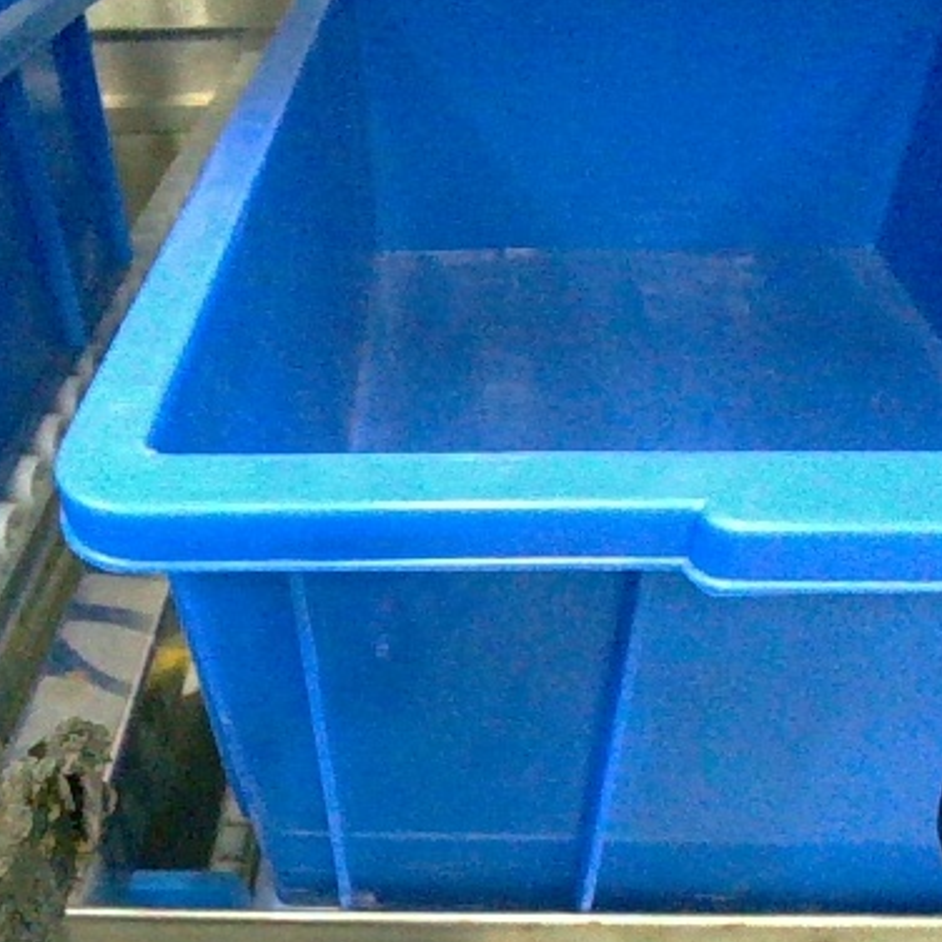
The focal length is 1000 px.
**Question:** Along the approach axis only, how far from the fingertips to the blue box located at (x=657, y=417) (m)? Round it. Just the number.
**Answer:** 0.40

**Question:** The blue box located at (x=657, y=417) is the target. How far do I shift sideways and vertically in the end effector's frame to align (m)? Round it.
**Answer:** right 0.10, down 0.12

